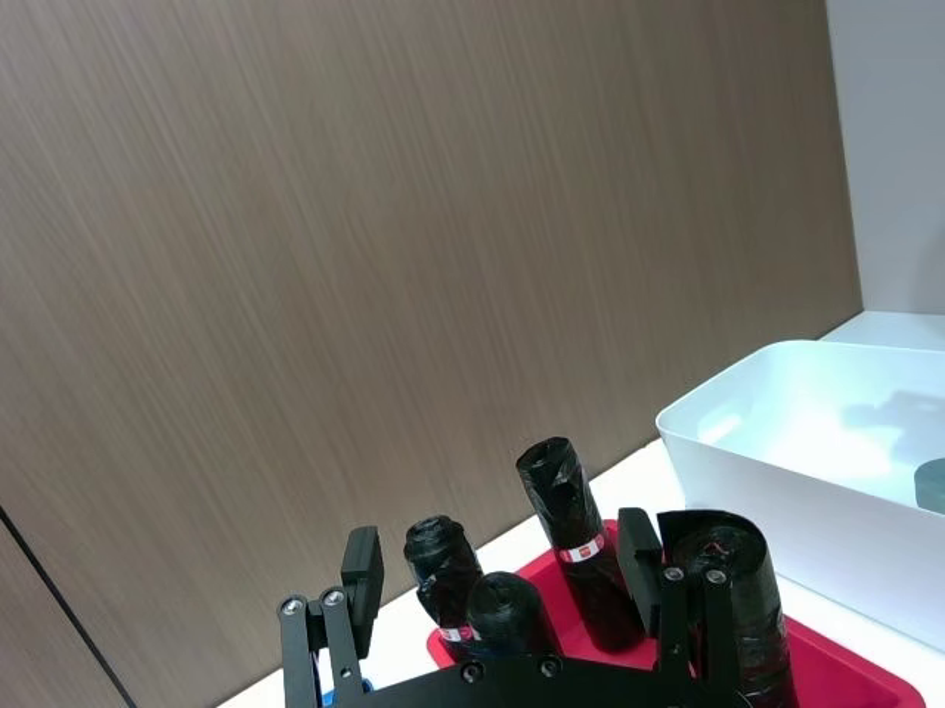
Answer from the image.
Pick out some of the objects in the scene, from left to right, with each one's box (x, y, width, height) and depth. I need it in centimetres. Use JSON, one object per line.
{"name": "black wrapped bottle", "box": [405, 515, 78, 146], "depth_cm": 36.2}
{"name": "red tray", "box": [427, 550, 499, 158], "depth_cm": 31.2}
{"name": "black wrapped bottle", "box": [467, 572, 93, 84], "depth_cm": 27.9}
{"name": "black wrapped bottle", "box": [517, 437, 127, 215], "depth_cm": 39.6}
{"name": "white plastic bin", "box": [657, 341, 288, 309], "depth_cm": 56.4}
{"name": "black wrapped bottle", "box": [657, 510, 140, 198], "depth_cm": 28.3}

